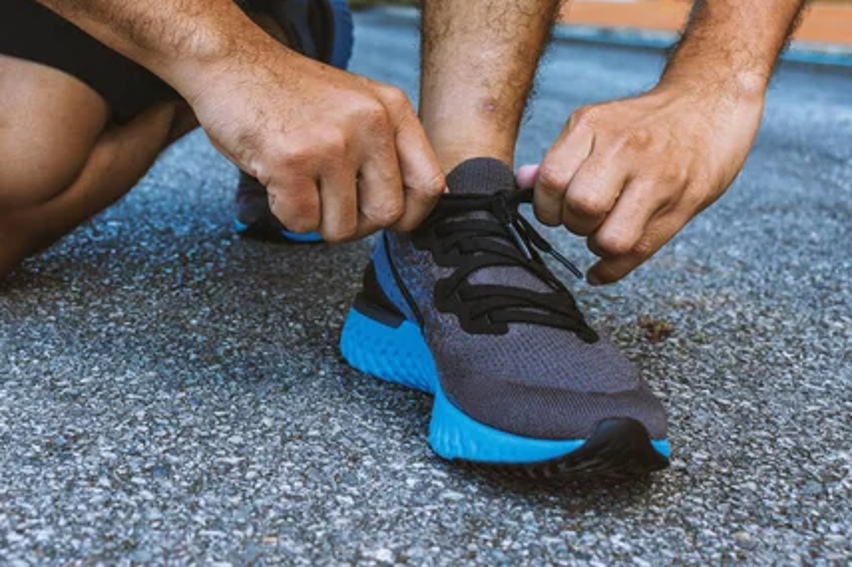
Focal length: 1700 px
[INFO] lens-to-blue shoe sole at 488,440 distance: 1.069m.
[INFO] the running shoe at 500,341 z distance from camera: 1.115m.
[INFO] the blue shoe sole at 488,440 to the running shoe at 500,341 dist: 0.075m.
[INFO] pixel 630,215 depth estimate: 1.131m.
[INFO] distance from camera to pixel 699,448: 1.131m.
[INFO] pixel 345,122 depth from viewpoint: 1.121m.
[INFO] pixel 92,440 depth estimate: 1.105m.
